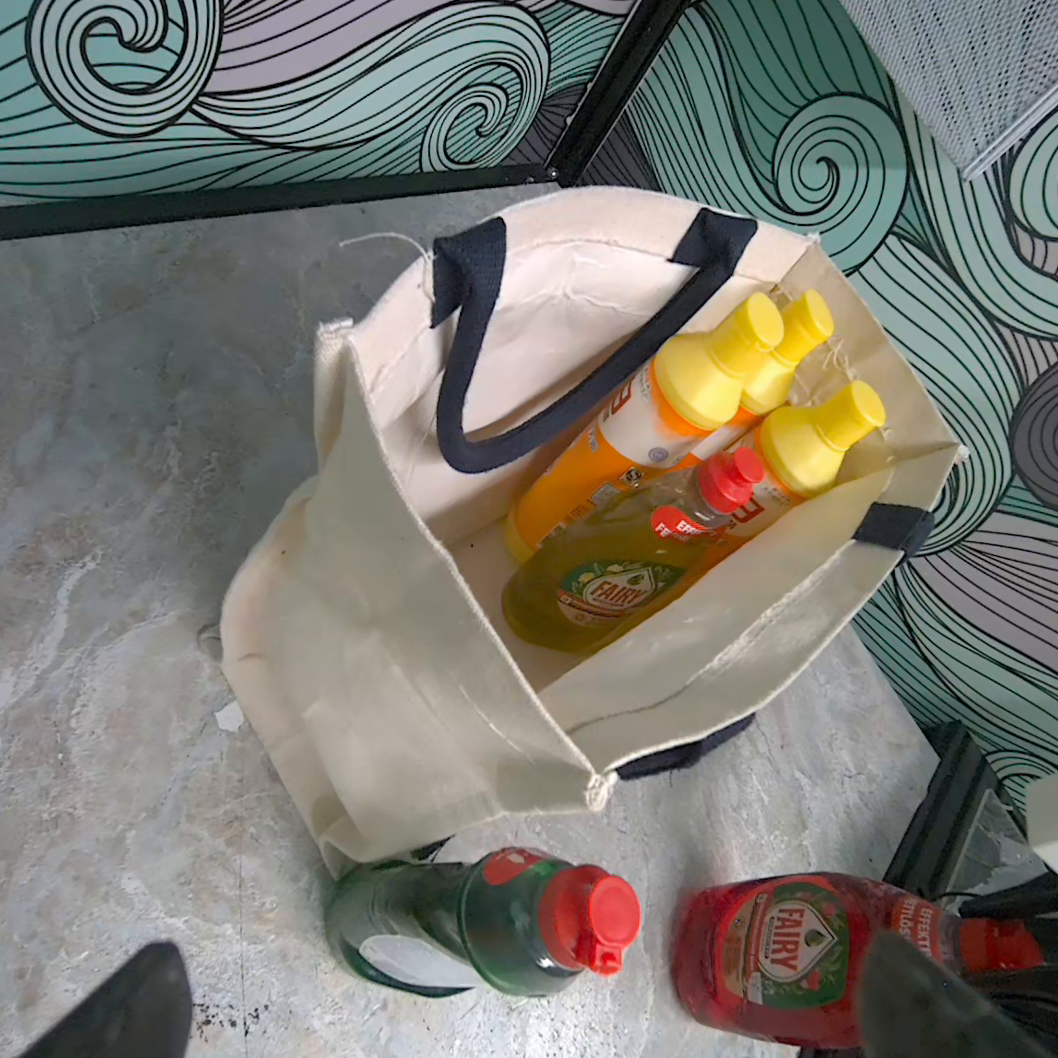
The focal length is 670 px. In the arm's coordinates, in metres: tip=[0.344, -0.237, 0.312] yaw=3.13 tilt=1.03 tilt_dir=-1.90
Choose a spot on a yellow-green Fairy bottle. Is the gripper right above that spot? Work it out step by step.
Yellow-green Fairy bottle: pixel (605, 591)
Spot straight below the gripper: (235, 959)
Gap right in the picture ~ 0.180 m
Gap up in the picture ~ 0.197 m
Picture right, in the arm's axes = (cos(yaw), sin(yaw)) = (cos(3.13), sin(3.13)) = (-1.000, 0.012)
Picture up, in the arm's axes = (-sin(yaw), cos(yaw)) = (-0.012, -1.000)
Move = gap right * picture right + gap up * picture up = 0.180 * (-1.000, 0.012) + 0.197 * (-0.012, -1.000) = (-0.182, -0.195) m
Goal = tip + move = (0.344, -0.237) + (-0.182, -0.195) = (0.162, -0.432) m
Distance to move = sqrt((-0.182)**2 + (-0.195)**2) = 0.267 m
Lined up (within 0.02 m)? 0.267 >= 0.02, so no
